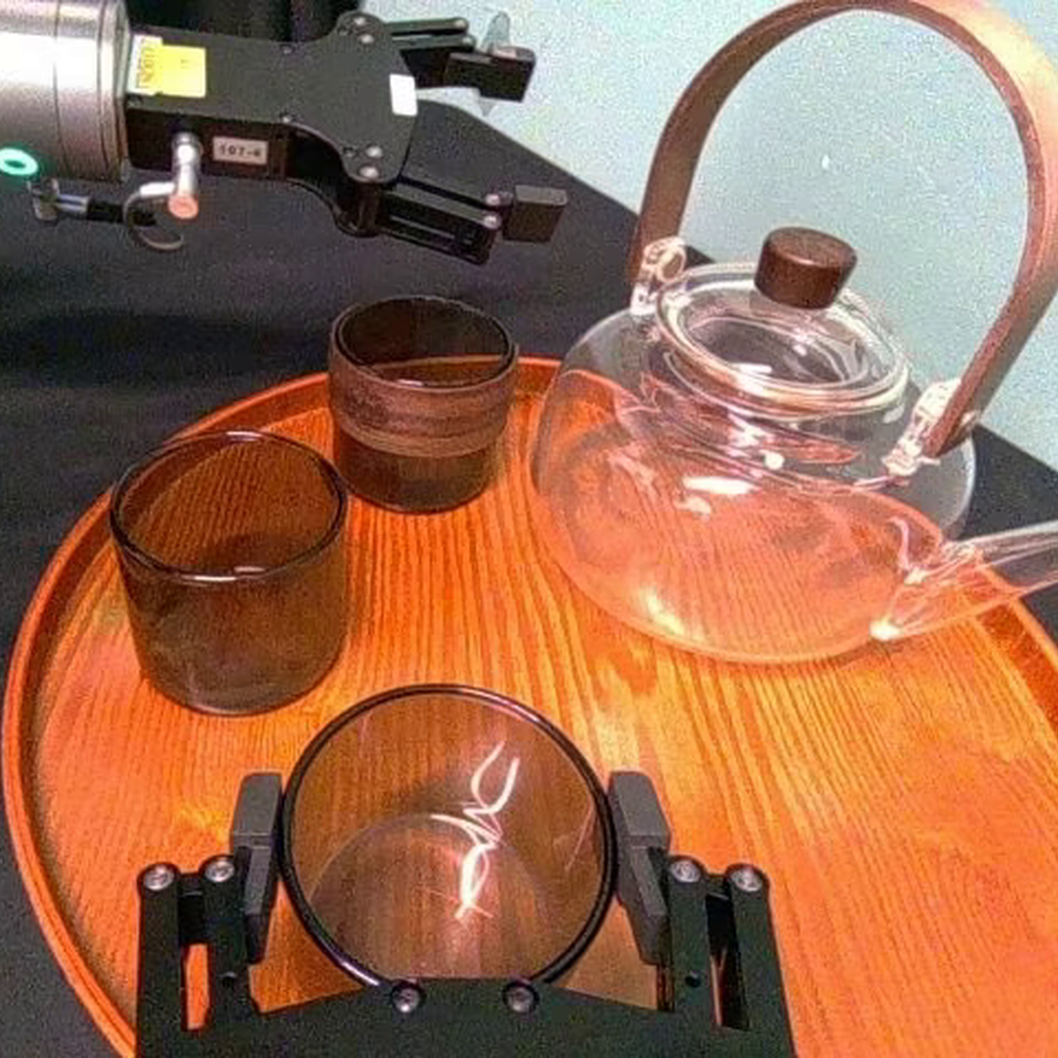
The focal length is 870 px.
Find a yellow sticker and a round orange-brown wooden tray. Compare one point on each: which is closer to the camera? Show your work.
Yellow sticker: at (162, 67), depth ≈ 29.3 cm
Round orange-brown wooden tray: at (918, 787), depth ≈ 25.8 cm
Depths: 25.8 < 29.3
Closer: round orange-brown wooden tray
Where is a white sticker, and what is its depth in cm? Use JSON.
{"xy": [402, 87], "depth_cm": 31.1}
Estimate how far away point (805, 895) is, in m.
0.23
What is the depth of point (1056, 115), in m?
0.20
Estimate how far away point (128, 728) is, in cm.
25.7
